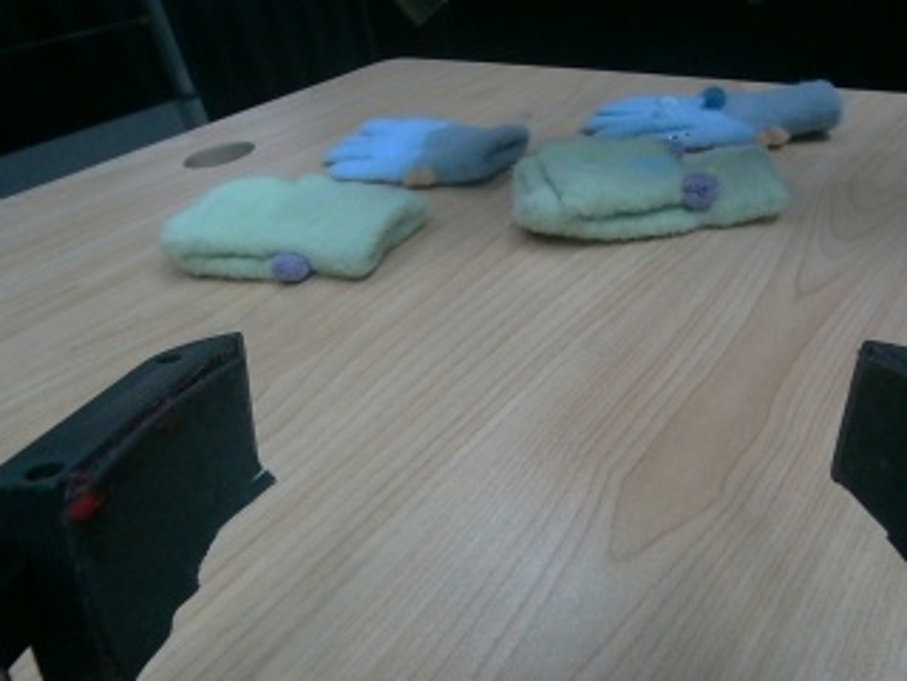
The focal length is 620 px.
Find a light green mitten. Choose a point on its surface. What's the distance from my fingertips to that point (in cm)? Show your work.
Where the fingertips would meet: pixel (539, 381), depth ≈ 11.4 cm
Light green mitten: pixel (273, 228), depth ≈ 27.7 cm
Ahead = object depth - fingertip depth = 27.7 - 11.4 = 16.3 cm
Right of the fingertips ≈ -10.6 cm
Down from the fingertips ≈ -5.8 cm
Distance = √(ahead² + right² + down²) = √(16.3² + (-10.6)² + (-5.8)²) = 20.3 cm
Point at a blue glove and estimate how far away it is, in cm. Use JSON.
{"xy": [415, 151], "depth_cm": 35.5}
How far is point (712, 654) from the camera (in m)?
0.124
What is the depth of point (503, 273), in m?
0.255
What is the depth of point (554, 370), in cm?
20.2
